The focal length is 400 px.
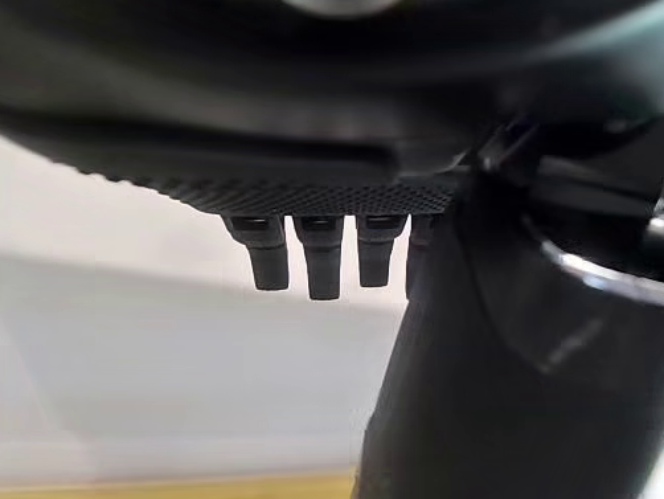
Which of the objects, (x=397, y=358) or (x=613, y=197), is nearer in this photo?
(x=613, y=197)

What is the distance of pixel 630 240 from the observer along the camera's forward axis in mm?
59

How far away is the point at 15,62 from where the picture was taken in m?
0.053

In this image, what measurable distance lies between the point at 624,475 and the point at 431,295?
0.133ft

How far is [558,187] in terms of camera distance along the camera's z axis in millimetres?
58

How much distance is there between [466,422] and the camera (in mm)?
64

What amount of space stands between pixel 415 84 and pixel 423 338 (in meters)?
0.042

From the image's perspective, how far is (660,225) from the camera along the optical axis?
0.200 feet

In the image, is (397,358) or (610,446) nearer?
(610,446)

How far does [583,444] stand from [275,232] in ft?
0.296

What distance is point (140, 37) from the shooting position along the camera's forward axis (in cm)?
5.0

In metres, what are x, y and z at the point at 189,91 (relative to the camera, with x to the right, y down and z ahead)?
(-0.018, -0.020, 0.054)

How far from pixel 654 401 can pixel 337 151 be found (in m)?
0.060

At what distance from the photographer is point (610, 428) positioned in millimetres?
56

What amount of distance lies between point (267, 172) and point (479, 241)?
0.035 metres

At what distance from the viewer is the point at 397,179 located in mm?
68

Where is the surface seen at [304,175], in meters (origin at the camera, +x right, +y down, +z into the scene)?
(-0.004, -0.012, 0.067)

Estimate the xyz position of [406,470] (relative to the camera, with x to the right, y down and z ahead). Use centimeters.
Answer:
(1.4, 4.1, 7.3)

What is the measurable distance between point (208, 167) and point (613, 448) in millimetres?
75

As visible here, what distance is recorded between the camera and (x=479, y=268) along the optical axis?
60mm
